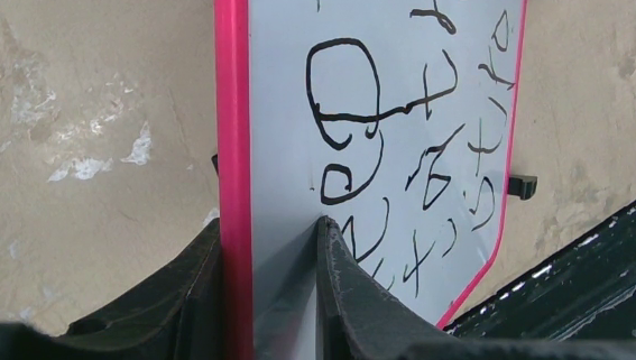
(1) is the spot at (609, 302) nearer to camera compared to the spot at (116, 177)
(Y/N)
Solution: N.
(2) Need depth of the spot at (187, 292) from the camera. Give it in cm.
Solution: 8.9
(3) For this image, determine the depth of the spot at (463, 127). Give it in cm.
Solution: 24.4
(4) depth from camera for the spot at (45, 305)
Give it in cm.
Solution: 32.8
